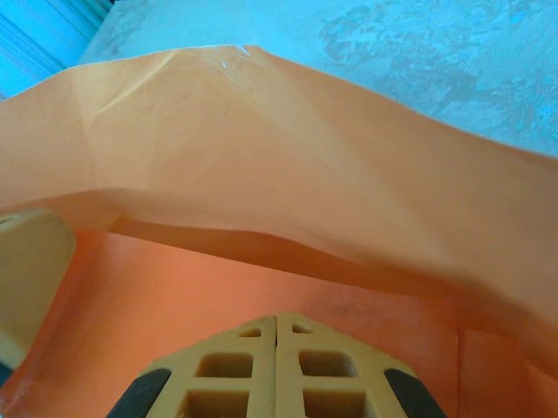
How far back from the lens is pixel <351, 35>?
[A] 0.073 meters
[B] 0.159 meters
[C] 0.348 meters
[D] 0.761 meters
C

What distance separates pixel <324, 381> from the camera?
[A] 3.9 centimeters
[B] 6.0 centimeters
B

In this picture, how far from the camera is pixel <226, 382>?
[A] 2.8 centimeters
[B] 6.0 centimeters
B

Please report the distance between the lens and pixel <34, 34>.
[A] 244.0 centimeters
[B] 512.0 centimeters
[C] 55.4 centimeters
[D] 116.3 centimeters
C

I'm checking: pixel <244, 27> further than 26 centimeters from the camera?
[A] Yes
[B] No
A

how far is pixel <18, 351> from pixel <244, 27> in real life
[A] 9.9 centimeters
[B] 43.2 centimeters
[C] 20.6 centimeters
B

